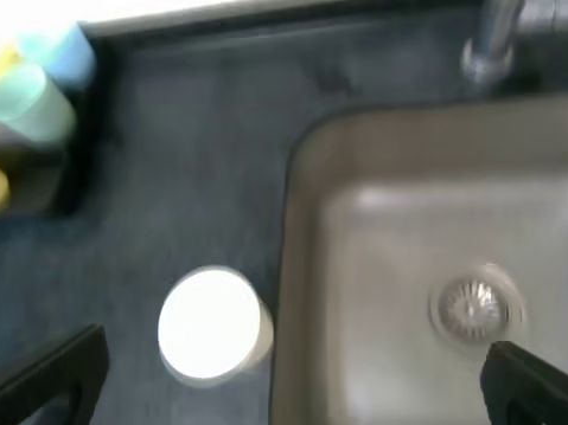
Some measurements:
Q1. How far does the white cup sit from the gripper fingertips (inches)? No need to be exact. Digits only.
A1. 8

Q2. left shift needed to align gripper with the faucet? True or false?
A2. False.

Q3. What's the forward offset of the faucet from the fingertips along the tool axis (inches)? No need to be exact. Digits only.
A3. 15

